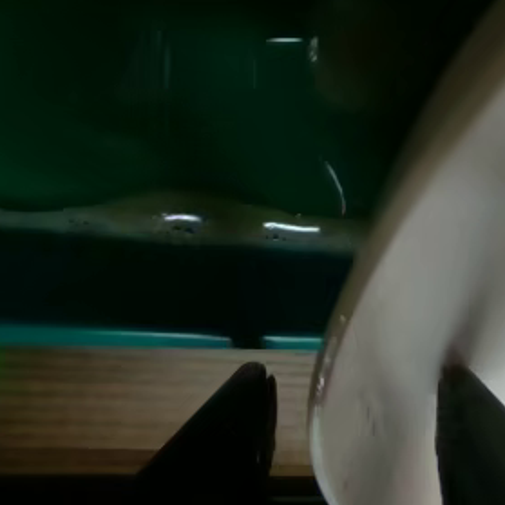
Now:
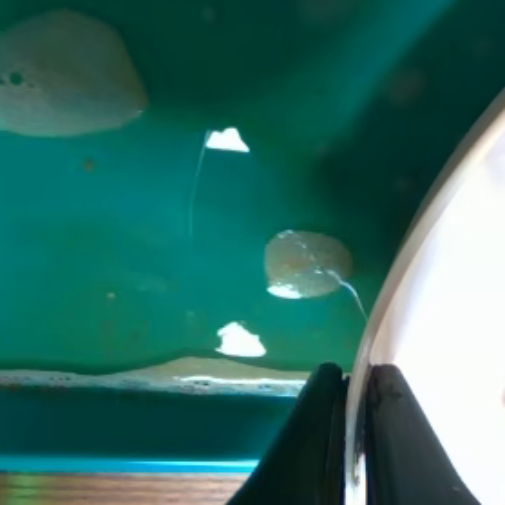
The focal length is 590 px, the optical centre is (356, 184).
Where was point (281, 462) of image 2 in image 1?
on the gripper
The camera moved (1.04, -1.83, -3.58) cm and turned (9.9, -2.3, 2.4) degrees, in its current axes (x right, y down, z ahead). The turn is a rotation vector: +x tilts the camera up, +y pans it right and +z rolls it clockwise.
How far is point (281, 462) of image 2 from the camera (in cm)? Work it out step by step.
Match in image 1: it moves with the camera, so can't triangulate
Depth ≈ 6.3 cm
